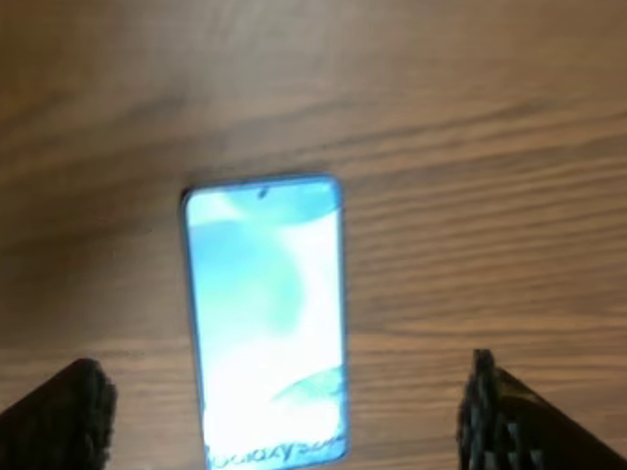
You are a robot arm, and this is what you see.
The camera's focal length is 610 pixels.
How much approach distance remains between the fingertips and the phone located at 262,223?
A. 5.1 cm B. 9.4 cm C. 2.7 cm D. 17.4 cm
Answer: D.
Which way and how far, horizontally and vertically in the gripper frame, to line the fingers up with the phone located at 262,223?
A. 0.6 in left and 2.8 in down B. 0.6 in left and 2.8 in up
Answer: A.
